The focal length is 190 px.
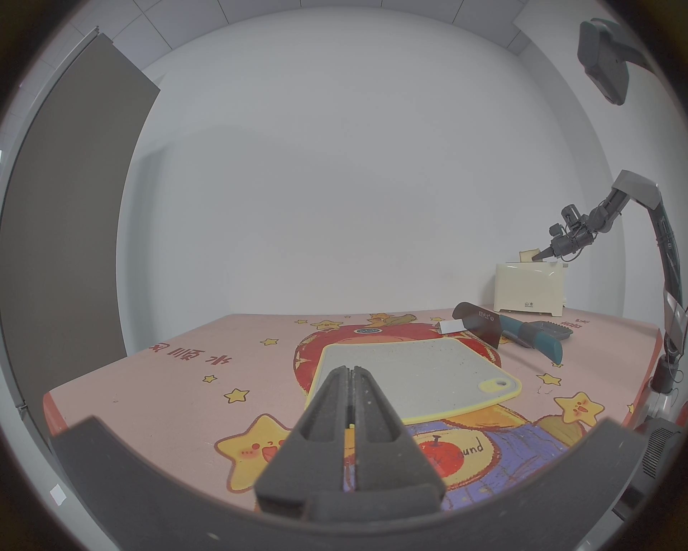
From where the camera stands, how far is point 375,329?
0.435m

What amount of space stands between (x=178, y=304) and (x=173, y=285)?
0.250 ft

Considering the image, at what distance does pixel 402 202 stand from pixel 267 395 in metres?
0.631

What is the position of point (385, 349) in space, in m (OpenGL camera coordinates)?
(0.068, -0.128, -0.312)

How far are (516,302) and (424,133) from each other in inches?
27.24

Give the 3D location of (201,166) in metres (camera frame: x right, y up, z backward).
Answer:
(-0.579, 0.440, -0.563)

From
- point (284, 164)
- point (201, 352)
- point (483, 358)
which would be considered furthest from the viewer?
point (284, 164)

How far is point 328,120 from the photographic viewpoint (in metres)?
0.577

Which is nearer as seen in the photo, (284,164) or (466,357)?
(466,357)

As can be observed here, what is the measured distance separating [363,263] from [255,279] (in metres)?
0.361

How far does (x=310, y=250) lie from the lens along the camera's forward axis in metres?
0.590

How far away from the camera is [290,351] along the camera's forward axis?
0.314 metres

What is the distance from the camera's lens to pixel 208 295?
57.9 centimetres

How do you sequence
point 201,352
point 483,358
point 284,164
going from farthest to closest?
point 284,164 → point 201,352 → point 483,358

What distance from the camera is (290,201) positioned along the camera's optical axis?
1.913 ft

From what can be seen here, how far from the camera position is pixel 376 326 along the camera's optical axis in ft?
1.502

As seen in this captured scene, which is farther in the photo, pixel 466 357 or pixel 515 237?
pixel 515 237

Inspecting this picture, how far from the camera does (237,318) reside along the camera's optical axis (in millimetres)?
523

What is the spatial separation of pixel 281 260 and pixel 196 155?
0.612 metres

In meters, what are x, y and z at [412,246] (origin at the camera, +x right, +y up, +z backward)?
(0.220, 0.101, -0.602)

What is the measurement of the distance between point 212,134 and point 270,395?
95.2 centimetres

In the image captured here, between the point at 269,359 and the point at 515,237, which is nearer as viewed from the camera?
the point at 269,359

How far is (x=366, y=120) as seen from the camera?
1.911 feet
